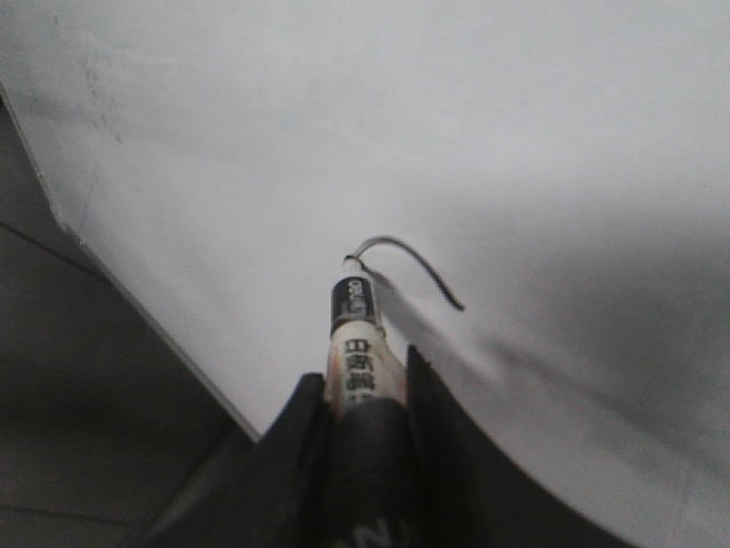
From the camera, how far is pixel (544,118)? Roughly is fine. 12 centimetres
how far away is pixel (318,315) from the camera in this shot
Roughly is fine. 25 centimetres
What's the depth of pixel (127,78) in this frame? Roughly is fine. 29 centimetres
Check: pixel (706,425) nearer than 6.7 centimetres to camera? no
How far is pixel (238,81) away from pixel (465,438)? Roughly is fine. 17 centimetres
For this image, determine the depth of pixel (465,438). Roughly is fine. 8 centimetres
